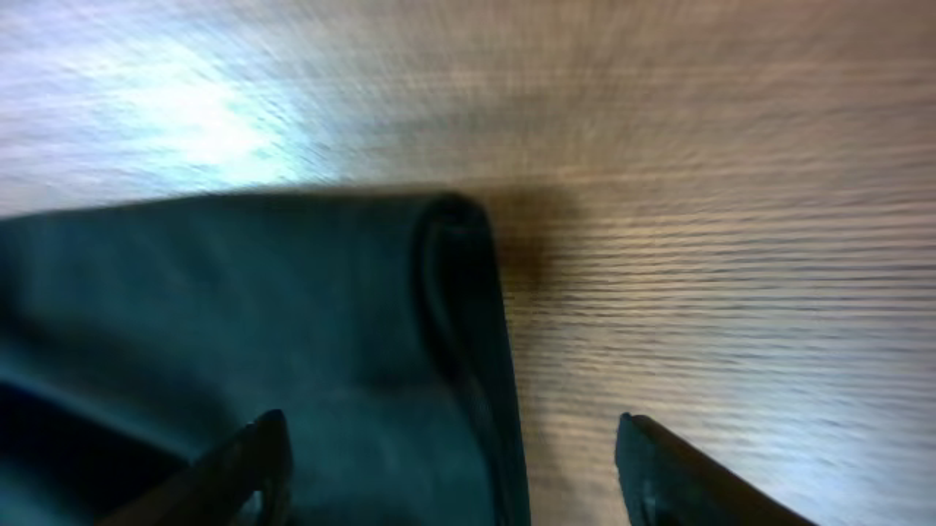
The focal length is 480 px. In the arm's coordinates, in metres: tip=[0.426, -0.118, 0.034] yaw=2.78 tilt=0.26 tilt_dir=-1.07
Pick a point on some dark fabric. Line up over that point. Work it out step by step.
Dark fabric: pixel (202, 311)
Going straight down, the gripper lands at: (492, 349)
Gap right in the picture ≈ -0.097 m
Gap up in the picture ≈ 0.002 m
Picture right, in the arm's axes = (cos(yaw), sin(yaw)) = (cos(2.78), sin(2.78)) = (-0.935, 0.354)
Picture up, in the arm's axes = (-sin(yaw), cos(yaw)) = (-0.354, -0.935)
Move = gap right * picture right + gap up * picture up = -0.097 * (-0.935, 0.354) + 0.002 * (-0.354, -0.935) = (0.090, -0.036) m
Target = tip + move = (0.426, -0.118) + (0.090, -0.036) = (0.516, -0.154) m
Length of the move = sqrt(0.090^2 + (-0.036)^2) = 0.097 m
Lined up before the move (within 0.02 m)? 0.097 >= 0.02, so no
